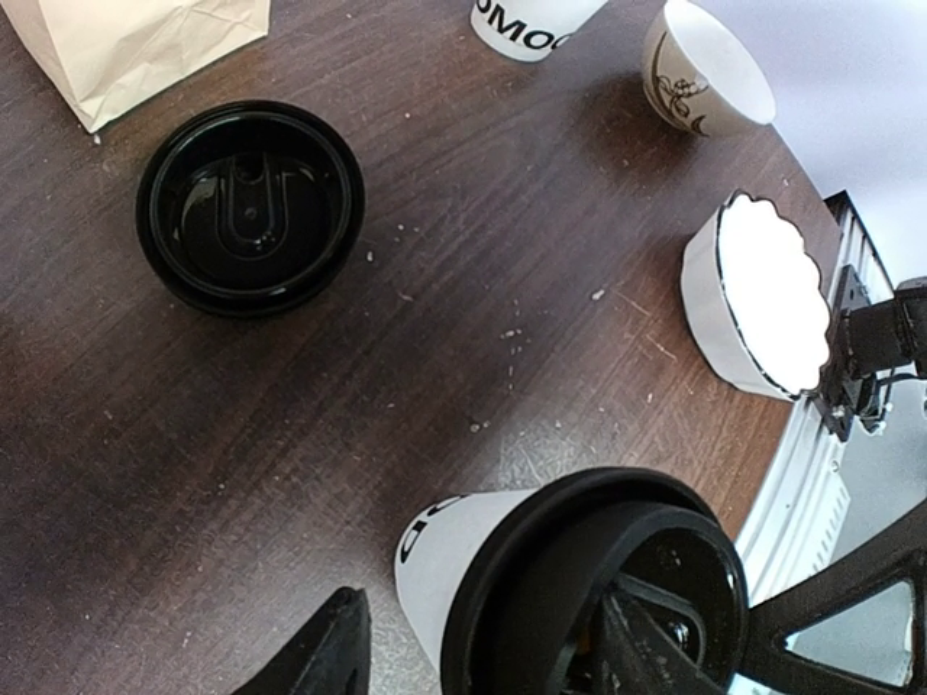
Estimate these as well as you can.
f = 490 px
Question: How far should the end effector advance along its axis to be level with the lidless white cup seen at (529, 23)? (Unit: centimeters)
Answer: ~24.1 cm

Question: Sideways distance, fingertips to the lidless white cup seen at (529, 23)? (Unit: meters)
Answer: right: 0.028 m

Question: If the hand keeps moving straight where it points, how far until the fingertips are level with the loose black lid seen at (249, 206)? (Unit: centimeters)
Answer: ~12.3 cm

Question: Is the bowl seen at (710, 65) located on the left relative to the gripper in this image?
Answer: no

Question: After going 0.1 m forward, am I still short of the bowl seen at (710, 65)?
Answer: yes

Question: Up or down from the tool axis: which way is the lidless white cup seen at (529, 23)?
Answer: up

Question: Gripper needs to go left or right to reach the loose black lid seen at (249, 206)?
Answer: left

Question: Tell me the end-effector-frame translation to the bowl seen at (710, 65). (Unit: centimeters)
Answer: right: 18.3 cm, up: 17.5 cm, forward: 31.9 cm

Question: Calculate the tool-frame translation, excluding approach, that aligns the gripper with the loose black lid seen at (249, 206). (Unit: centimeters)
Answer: left: 9.4 cm, up: 7.1 cm

